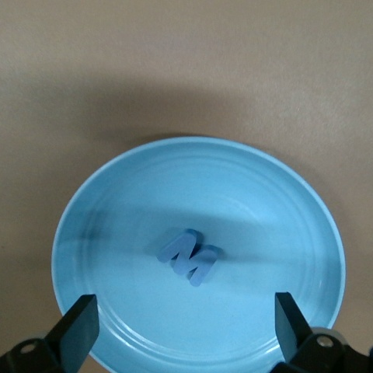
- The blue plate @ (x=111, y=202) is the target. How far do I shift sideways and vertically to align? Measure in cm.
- left by 5.4 cm and up by 4.4 cm
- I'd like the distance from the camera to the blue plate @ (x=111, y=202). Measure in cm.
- 20.6 cm
